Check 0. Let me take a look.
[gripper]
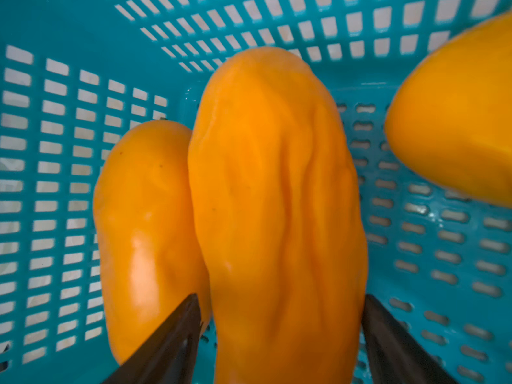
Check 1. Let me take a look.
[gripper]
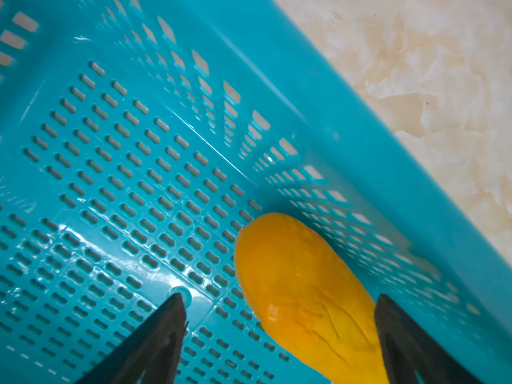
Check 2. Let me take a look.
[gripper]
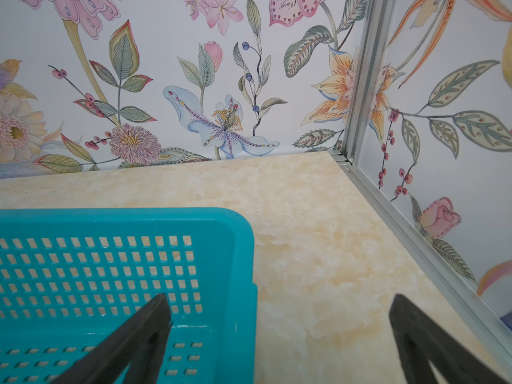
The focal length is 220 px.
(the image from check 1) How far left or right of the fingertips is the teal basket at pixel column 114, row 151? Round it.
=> About 0.11 m to the left, I think.
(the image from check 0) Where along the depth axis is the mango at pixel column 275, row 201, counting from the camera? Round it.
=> Its depth is about 0.07 m.
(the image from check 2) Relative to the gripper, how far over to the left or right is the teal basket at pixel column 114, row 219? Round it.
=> Probably 0.12 m to the left.
